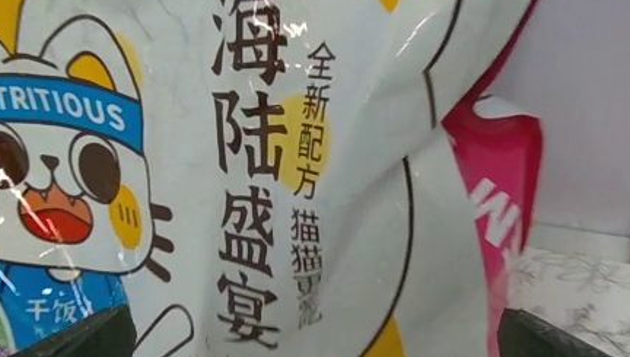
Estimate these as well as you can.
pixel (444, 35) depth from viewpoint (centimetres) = 15.7
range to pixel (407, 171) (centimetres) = 17.6
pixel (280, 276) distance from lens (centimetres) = 18.7
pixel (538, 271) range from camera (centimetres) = 33.6
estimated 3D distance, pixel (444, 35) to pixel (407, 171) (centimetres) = 3.8
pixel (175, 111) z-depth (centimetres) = 19.2
